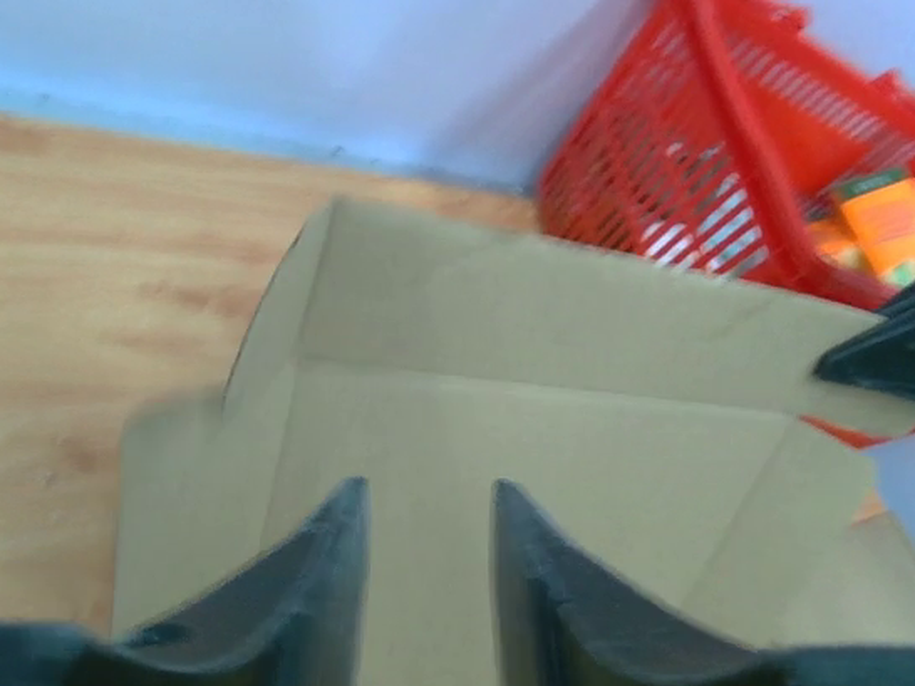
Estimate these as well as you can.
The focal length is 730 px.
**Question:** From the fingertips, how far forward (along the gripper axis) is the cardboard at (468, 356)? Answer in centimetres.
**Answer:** 9.8cm

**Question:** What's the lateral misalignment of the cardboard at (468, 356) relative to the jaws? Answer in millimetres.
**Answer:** right 13mm

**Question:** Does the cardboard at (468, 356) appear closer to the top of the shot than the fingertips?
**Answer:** yes

